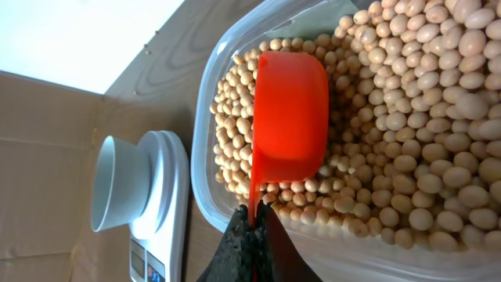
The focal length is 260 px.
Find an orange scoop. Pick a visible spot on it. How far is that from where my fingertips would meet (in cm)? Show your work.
Where the fingertips would meet: pixel (247, 233), depth ~ 9.5 cm
Orange scoop: pixel (291, 99), depth ~ 9.5 cm
Forward = object depth - fingertip depth = 9.5 - 9.5 = 0.0 cm
Right of the fingertips ~ 1.6 cm
Down from the fingertips ~ -5.0 cm
Straight-line distance = sqrt(forward**2 + right**2 + down**2) = sqrt(0.0**2 + 1.6**2 + (-5.0)**2) = 5.2 cm
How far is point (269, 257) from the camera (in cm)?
6.3
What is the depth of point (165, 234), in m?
0.295
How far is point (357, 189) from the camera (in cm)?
9.9
